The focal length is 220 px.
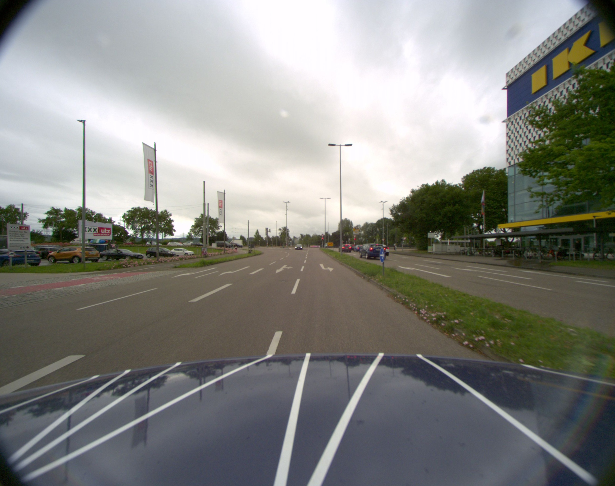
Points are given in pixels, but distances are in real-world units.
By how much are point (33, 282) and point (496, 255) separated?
129 feet

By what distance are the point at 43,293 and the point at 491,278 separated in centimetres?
1947

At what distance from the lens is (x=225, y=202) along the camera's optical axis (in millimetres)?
35980

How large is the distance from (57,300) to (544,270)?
25.0 meters

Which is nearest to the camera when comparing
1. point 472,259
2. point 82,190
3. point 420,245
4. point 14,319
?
point 14,319

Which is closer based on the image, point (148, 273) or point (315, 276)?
point (315, 276)

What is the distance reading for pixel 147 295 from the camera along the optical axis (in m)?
8.02

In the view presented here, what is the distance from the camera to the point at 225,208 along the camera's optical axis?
35.9 meters

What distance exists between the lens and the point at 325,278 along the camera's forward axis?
10403mm

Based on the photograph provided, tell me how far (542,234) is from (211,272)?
28.5 meters

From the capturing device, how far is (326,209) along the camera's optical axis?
50962 millimetres

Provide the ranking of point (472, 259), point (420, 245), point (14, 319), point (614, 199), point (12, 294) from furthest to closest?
point (420, 245)
point (472, 259)
point (614, 199)
point (12, 294)
point (14, 319)

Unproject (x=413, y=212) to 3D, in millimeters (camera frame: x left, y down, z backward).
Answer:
(-17823, -5542, -36648)

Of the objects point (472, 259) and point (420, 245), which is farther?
point (420, 245)

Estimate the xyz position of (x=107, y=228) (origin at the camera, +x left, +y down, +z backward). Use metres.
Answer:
(51.97, -4.39, -55.82)

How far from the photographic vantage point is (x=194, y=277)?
498 inches

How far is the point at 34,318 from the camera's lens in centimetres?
570

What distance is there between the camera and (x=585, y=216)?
2783 centimetres

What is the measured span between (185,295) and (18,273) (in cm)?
1506

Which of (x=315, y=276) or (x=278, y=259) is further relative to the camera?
(x=278, y=259)

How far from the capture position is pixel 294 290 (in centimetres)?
801

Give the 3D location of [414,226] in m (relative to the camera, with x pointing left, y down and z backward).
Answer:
(-17.90, -3.21, -36.54)

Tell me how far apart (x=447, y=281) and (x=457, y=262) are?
1452 centimetres
